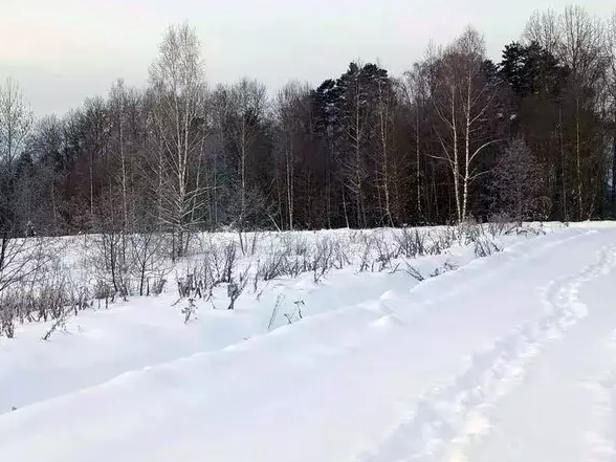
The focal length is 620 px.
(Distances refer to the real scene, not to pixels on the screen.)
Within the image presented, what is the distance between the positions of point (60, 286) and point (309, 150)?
1468 inches

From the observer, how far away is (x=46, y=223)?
67.3 feet

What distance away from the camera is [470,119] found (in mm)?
34179

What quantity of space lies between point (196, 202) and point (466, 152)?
14.2 metres

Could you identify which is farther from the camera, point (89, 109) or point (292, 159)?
point (89, 109)

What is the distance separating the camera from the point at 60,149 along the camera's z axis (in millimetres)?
57243

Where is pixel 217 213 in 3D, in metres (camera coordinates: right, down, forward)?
(-5.02, -0.99, 33.98)

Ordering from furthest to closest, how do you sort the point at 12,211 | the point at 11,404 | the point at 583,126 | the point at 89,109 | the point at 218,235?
the point at 89,109 → the point at 583,126 → the point at 218,235 → the point at 12,211 → the point at 11,404

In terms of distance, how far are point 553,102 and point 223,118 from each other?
24.0 metres

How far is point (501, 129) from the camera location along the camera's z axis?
4142 cm

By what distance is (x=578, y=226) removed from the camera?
3139cm

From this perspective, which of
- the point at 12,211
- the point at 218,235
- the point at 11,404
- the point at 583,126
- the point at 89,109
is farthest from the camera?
the point at 89,109

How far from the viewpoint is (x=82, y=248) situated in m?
17.8

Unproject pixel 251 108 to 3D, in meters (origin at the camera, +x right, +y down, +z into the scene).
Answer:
(-4.98, -10.87, 54.30)

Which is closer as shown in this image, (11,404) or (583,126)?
(11,404)

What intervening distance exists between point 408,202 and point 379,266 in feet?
108

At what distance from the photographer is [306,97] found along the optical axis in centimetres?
5589

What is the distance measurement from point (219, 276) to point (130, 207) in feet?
29.6

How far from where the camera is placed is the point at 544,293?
1003 centimetres

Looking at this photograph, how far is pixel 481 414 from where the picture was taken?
15.7 ft

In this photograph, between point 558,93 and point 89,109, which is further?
point 89,109

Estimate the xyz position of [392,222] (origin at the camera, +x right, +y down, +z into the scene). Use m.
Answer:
(5.44, -0.61, 41.75)

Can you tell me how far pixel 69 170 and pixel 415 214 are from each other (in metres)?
29.0
